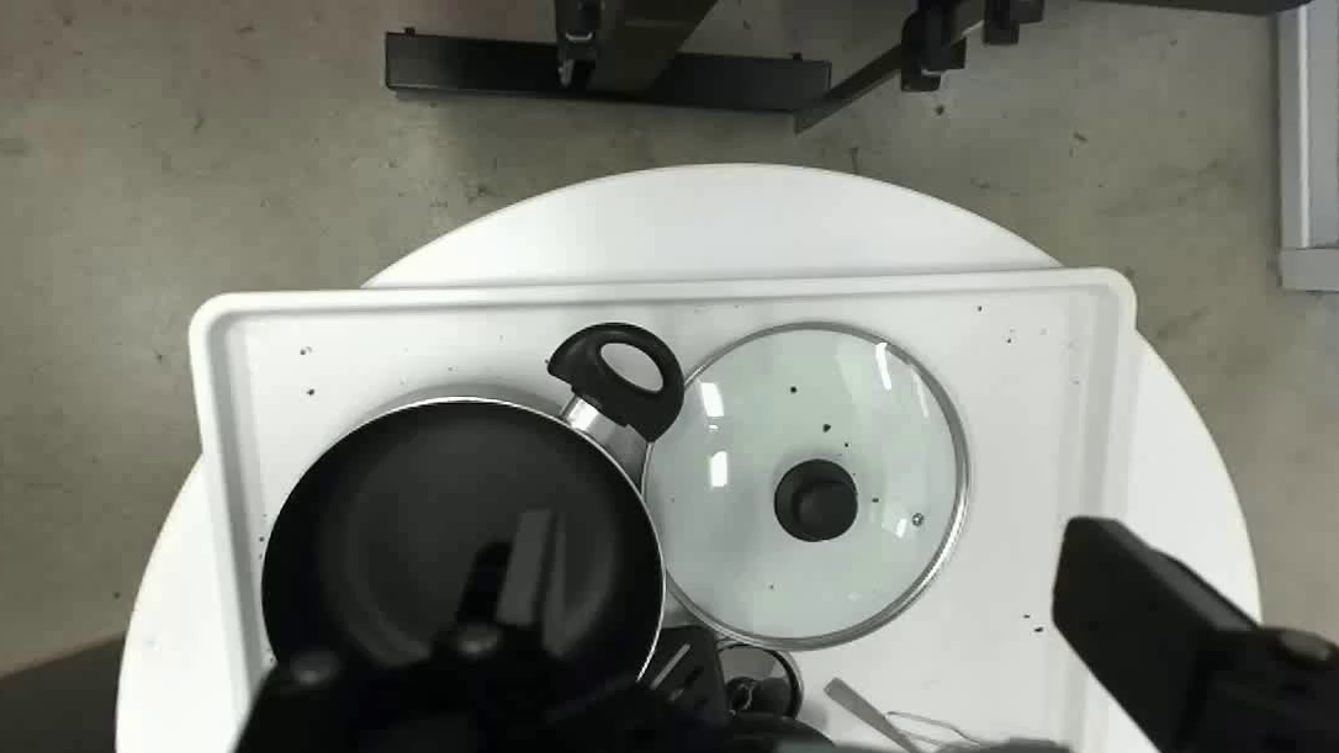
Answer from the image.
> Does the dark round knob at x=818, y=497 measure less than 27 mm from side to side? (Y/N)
N
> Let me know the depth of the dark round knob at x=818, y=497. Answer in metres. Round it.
0.65 m
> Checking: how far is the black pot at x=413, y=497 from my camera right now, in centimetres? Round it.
67 cm
